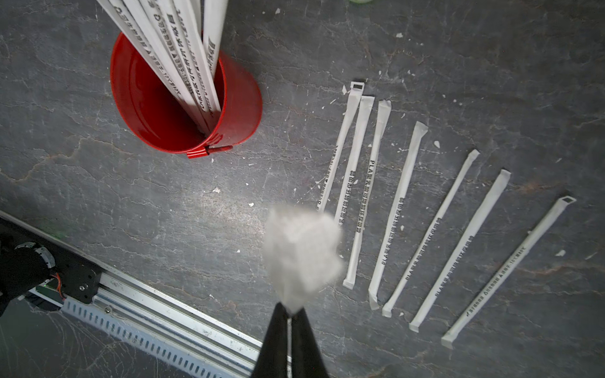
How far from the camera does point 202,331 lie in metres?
0.349

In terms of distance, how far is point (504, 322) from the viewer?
0.315m

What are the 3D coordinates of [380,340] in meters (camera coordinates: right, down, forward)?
(0.118, 0.217, 0.334)

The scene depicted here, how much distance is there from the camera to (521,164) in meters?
0.267

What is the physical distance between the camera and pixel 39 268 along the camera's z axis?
0.311 metres

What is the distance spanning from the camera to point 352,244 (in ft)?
0.986

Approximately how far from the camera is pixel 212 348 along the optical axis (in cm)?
35.5

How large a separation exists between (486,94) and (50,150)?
57.8 cm

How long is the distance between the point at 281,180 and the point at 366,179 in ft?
0.357

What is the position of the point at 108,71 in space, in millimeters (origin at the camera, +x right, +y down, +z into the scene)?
(-254, -143, 266)

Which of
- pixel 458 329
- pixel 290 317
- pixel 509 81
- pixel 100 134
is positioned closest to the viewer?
pixel 290 317

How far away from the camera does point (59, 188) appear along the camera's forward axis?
1.006ft

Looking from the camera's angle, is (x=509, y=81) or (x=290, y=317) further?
(x=509, y=81)

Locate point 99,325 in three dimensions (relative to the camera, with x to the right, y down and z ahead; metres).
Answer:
(-0.356, 0.224, 0.356)

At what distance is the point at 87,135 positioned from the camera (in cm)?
28.6

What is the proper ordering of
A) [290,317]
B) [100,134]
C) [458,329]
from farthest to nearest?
1. [458,329]
2. [100,134]
3. [290,317]

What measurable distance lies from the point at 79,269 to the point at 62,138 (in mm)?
192

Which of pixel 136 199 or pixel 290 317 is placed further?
pixel 136 199

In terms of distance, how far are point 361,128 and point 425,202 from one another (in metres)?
0.123

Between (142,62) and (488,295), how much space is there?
18.61 inches

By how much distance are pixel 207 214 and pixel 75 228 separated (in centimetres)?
22.5

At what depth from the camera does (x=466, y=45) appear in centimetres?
24.2

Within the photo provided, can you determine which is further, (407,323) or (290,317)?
(407,323)
